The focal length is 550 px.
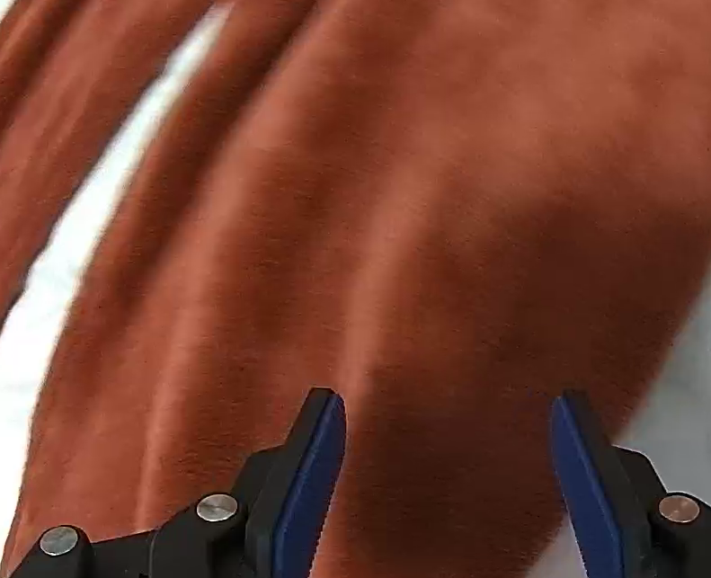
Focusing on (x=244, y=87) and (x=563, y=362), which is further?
(x=244, y=87)

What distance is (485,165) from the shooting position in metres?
0.137

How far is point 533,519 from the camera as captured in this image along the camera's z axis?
0.415 ft

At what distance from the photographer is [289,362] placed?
149 millimetres

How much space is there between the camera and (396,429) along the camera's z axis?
13.5 centimetres

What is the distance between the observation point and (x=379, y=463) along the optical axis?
135mm

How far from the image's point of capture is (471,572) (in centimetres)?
12.8

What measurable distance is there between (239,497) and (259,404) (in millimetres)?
61

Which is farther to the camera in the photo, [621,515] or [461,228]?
[461,228]

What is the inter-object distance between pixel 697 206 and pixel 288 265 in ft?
0.374

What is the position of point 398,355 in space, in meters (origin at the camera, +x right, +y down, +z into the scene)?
(0.011, 0.017, 0.136)

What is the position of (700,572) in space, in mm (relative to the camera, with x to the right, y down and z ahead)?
(44, 40, 56)

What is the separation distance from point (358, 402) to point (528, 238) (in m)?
0.060

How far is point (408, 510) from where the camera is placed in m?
0.133

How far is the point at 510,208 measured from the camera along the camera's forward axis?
0.440 feet

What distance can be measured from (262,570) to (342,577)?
0.071m

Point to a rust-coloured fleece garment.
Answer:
(447, 55)
